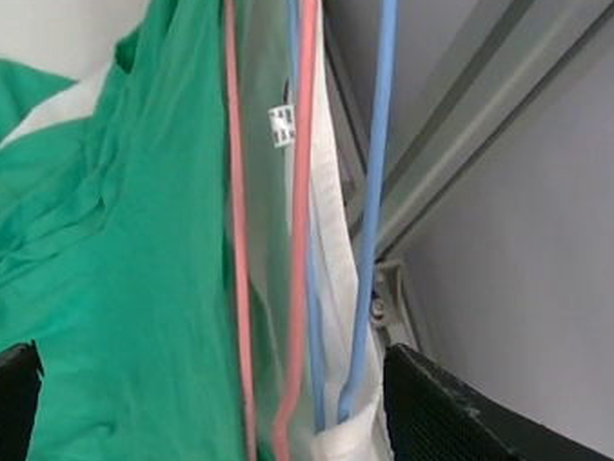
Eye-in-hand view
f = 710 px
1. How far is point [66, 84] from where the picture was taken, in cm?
About 60 centimeters.
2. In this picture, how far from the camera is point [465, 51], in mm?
The camera is 317 millimeters from point [465, 51].
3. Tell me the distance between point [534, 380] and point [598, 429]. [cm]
I get 6 centimeters.
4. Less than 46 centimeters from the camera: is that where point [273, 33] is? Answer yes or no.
Yes
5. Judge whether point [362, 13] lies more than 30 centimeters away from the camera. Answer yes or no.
Yes
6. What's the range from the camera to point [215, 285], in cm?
Roughly 29 centimeters.
